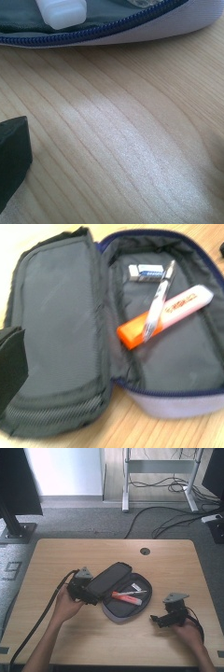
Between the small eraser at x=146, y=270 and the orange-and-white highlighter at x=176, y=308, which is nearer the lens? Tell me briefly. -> The orange-and-white highlighter.
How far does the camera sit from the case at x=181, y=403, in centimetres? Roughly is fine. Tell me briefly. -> It's 16 cm away.
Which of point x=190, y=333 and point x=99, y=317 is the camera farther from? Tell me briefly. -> My answer is point x=190, y=333.
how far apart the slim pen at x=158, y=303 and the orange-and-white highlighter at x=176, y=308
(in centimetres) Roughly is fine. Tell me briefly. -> roughly 2 cm
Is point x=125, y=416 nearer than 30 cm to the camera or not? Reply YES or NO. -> YES.
